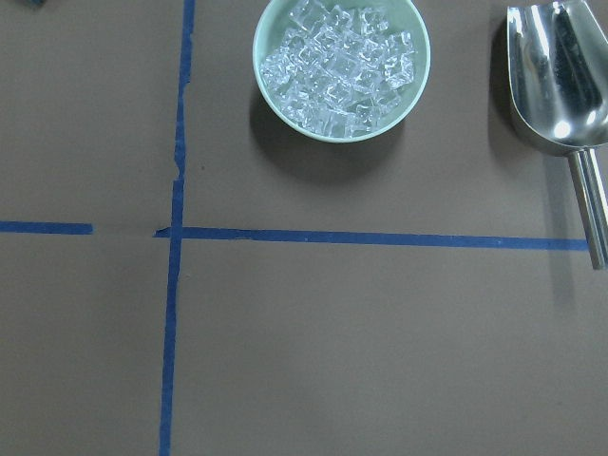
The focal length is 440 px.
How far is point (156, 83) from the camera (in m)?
0.39
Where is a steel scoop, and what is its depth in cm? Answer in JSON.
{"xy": [560, 76], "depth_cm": 37.3}
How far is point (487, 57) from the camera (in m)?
0.39
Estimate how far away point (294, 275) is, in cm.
38.1
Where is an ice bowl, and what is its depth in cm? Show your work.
Position in the image: (342, 67)
Edge pixels: (254, 71), (428, 71)
Apparent size = 428 - 254 = 174 px
Real size ≈ 13.3 cm
Distance = focal length * real size / apparent size = 440 * 13.3 / 174 = 33.6 cm
